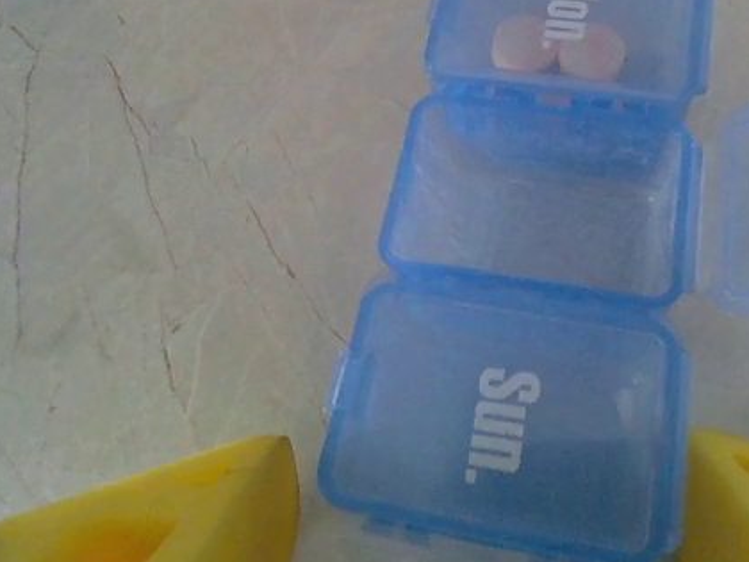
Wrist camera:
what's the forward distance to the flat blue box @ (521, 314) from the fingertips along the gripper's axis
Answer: 1.1cm.
